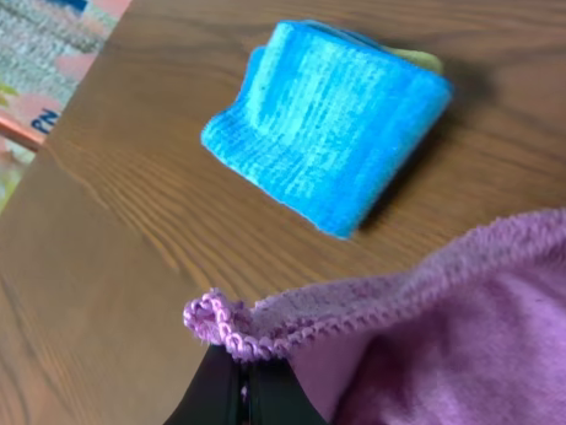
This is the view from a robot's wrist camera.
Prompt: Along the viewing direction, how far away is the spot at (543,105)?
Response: About 26.9cm

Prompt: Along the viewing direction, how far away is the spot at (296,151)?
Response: About 29.5cm

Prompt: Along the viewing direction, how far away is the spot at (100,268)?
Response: About 43.7cm

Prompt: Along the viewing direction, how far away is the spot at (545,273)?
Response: About 19.9cm

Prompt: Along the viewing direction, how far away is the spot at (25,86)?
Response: About 78.5cm

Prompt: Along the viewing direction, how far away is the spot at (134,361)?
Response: About 36.1cm

